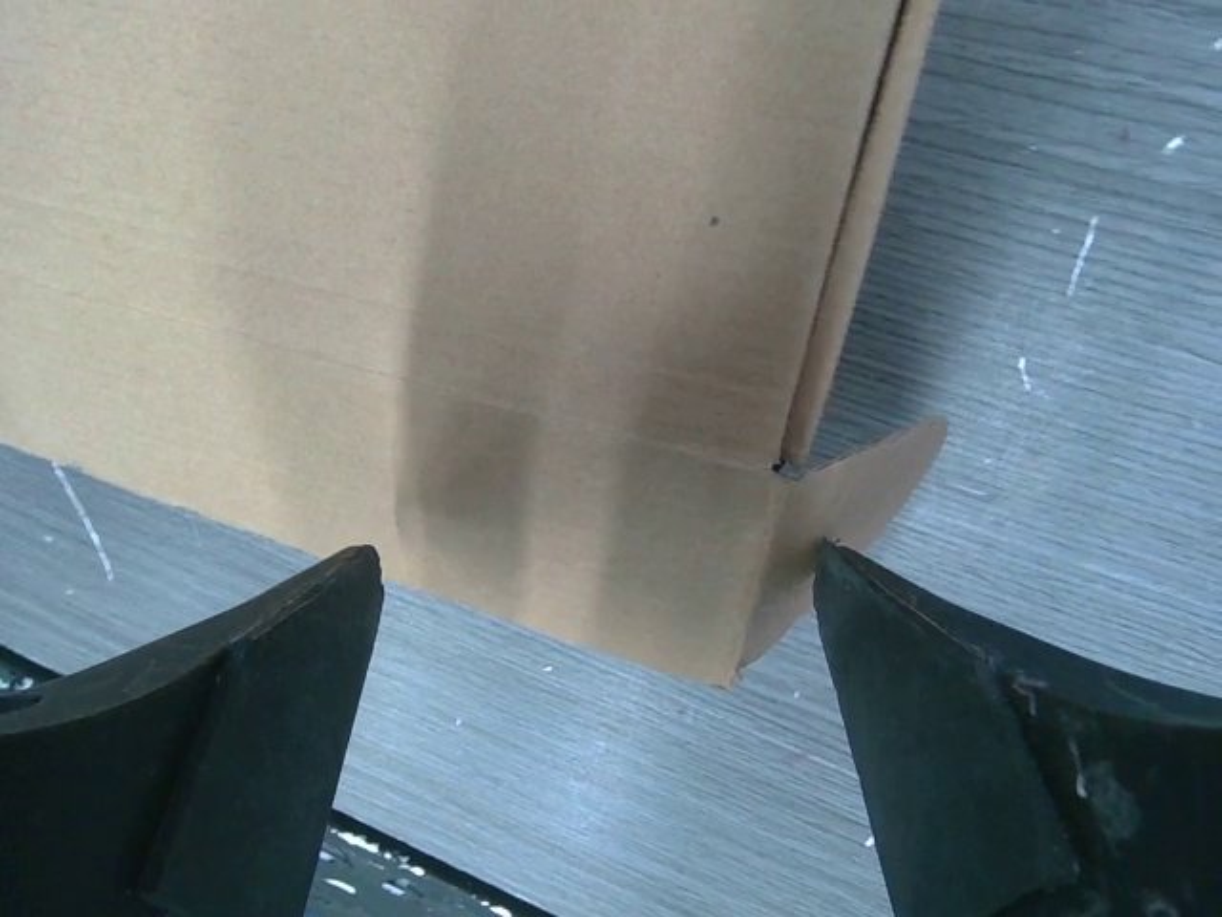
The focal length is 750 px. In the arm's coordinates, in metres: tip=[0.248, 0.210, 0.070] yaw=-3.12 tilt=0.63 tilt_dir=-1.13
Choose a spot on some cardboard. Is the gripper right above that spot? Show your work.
Cardboard: at (472, 287)
Where the gripper would land: (589, 557)
Error right in the picture: about -0.019 m
Error up in the picture: about 0.052 m
Picture right, in the arm's axes = (cos(yaw), sin(yaw)) = (cos(-3.12), sin(-3.12)) = (-1.000, -0.022)
Picture up, in the arm's axes = (-sin(yaw), cos(yaw)) = (0.022, -1.000)
Move = error right * picture right + error up * picture up = -0.019 * (-1.000, -0.022) + 0.052 * (0.022, -1.000) = (0.020, -0.052) m
Goal = tip + move = (0.248, 0.210) + (0.020, -0.052) = (0.268, 0.158) m
Distance to move = sqrt(0.020^2 + (-0.052)^2) = 0.056 m
Lined up (within 0.02 m)? 0.056 >= 0.02, so no
